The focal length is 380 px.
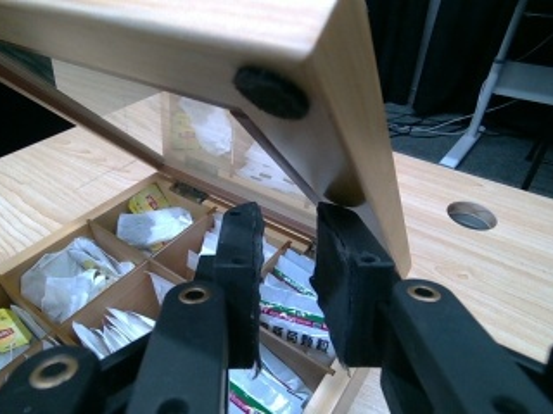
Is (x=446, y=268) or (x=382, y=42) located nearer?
(x=446, y=268)

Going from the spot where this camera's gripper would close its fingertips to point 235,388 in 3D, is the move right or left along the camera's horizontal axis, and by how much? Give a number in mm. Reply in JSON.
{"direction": "left", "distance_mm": 23}

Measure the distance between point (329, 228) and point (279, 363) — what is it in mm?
148

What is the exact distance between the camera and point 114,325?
0.219 m

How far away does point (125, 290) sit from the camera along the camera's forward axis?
240 millimetres

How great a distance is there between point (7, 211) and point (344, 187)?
0.445 m

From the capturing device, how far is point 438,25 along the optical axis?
2.024 metres

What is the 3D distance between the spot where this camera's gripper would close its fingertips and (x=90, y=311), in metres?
0.167

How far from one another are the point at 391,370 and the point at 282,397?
4.69 inches

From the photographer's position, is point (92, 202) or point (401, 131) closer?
point (92, 202)

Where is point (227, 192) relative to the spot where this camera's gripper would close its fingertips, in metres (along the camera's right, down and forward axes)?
(-0.042, -0.018, 0.181)

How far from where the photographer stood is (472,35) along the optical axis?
2.085 meters

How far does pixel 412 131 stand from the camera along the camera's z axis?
2.143m

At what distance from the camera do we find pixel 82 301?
22.7 centimetres

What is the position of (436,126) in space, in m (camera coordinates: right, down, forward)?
(0.912, -0.461, 2.196)

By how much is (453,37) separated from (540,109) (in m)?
0.599

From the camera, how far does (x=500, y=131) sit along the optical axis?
211.3 cm

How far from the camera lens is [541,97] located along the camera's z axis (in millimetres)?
1710

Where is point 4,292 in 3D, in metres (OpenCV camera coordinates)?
(-0.179, 0.056, 0.236)

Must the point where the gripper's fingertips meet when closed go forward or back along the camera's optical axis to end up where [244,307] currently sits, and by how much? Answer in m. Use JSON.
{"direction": "back", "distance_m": 0.038}

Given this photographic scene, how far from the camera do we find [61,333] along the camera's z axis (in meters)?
0.205

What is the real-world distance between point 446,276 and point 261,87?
341 millimetres

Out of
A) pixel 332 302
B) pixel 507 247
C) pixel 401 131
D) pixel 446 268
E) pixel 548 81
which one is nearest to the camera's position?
pixel 332 302

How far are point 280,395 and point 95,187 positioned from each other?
36.1cm

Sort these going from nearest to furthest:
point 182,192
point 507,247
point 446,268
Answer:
point 182,192 < point 446,268 < point 507,247

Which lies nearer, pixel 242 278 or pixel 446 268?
pixel 242 278

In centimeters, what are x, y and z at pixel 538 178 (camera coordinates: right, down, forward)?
(116.9, -12.8, 173.4)
